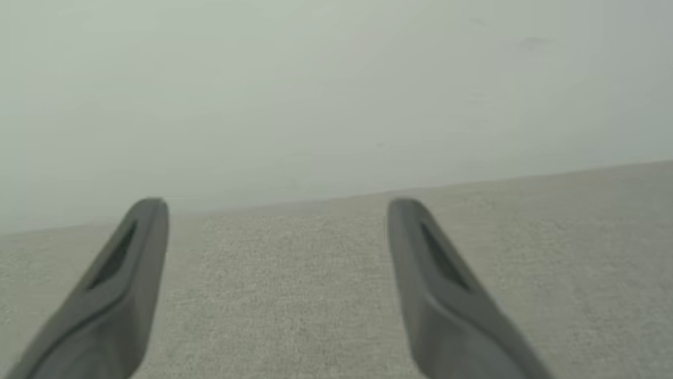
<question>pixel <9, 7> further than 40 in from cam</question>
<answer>no</answer>
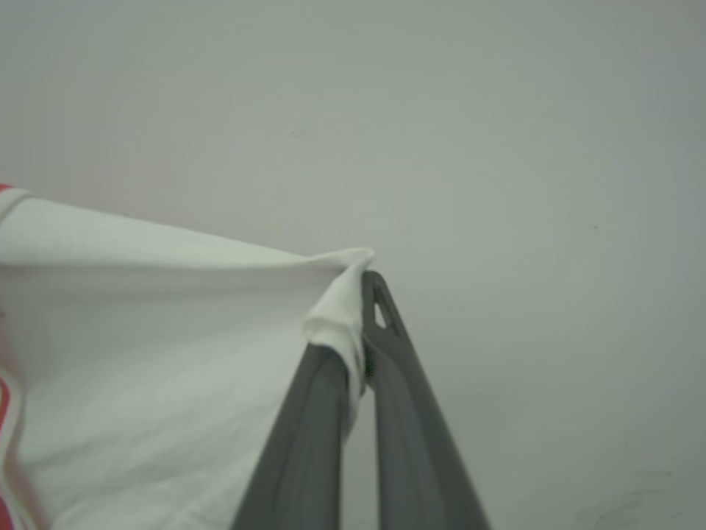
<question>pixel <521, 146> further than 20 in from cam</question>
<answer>no</answer>
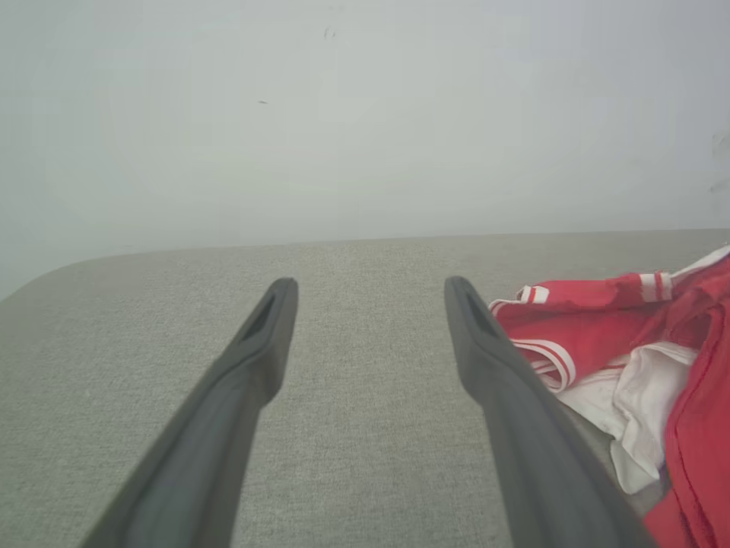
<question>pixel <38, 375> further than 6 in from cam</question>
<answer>yes</answer>
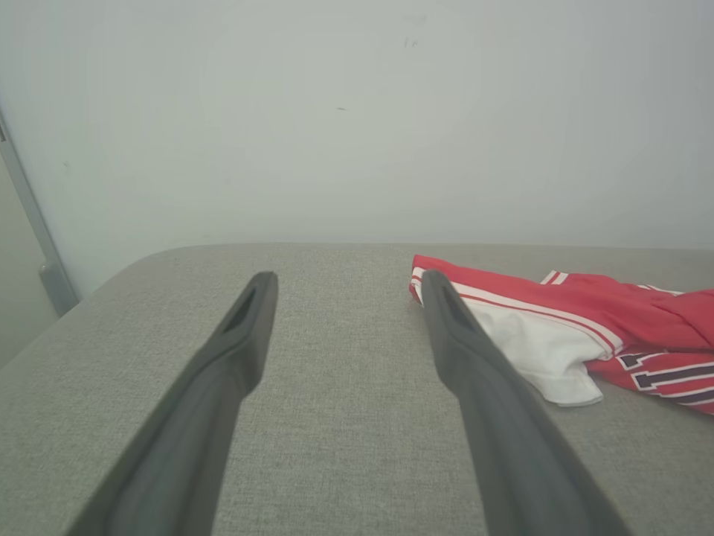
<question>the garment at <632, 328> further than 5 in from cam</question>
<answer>yes</answer>
